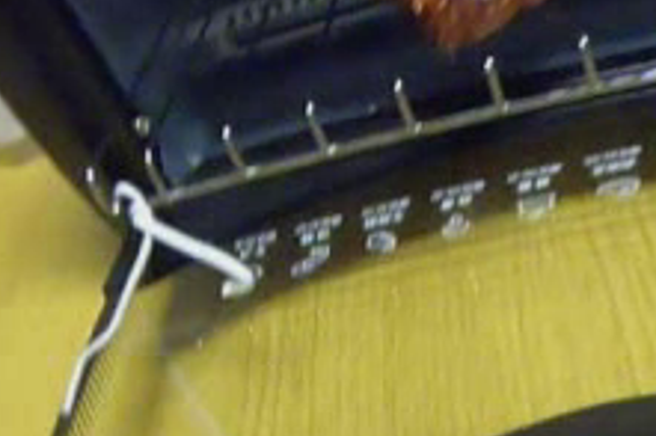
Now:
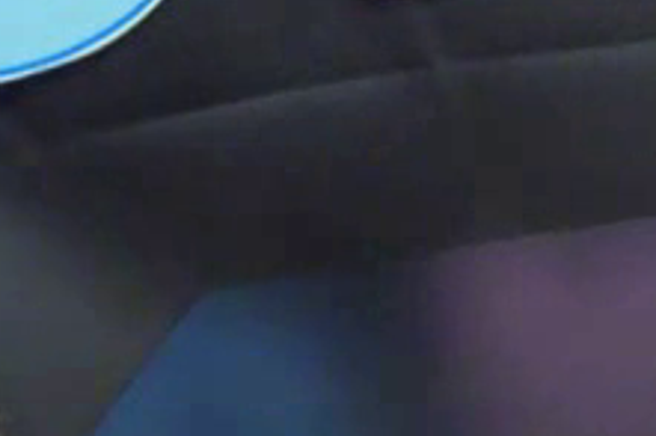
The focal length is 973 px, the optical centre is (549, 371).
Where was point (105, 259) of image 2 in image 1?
out of view
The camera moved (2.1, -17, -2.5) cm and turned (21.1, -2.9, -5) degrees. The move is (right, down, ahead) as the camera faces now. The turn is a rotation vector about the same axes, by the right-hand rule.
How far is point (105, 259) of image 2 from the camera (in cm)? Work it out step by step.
Same point in image 1: out of view, so can't triangulate
Estimated depth ≈ 67.4 cm
